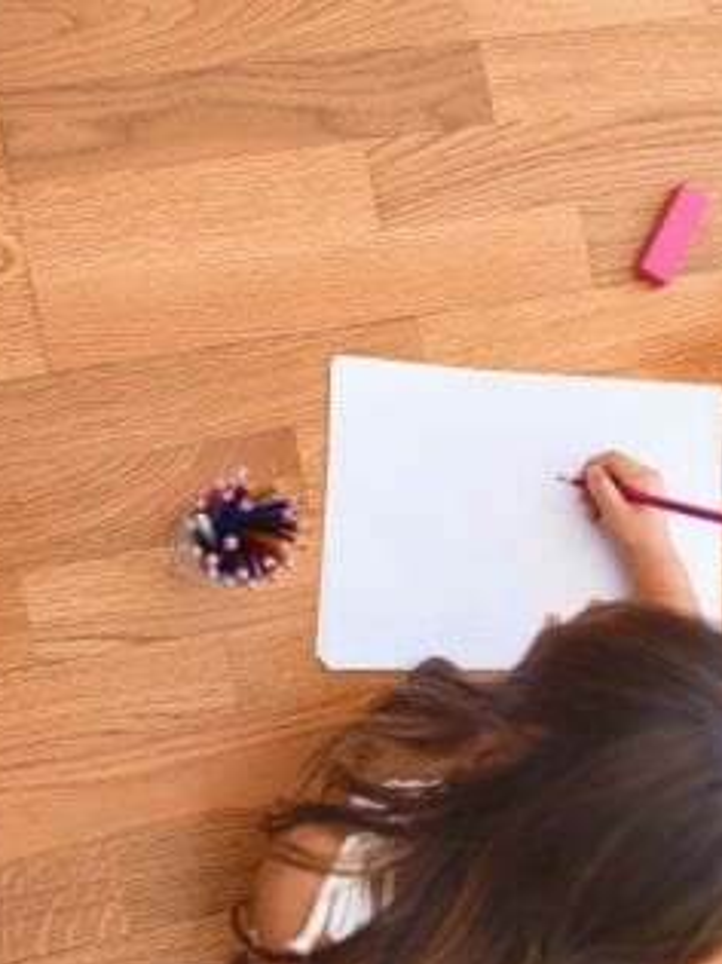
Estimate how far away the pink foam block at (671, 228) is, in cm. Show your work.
Opposite edges: (696, 185), (649, 285)
Actual size parallel to the image plane ≈ 8.0 cm
Size in the image = √((696 - 649)² + (285 - 185)²) = 110 px
Focal length ≈ 1580 px
Depth = focal length · actual size / size in the image = 1580 · 8.0 / 110 = 114.9 cm
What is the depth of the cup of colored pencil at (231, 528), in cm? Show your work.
Opposite edges: (264, 484), (215, 584)
Actual size parallel to the image plane ≈ 6.9 cm
Size in the image = √((264 - 215)² + (584 - 484)²) = 111 px
Depth = focal length · actual size / size in the image = 1580 · 6.9 / 111 = 98.2 cm
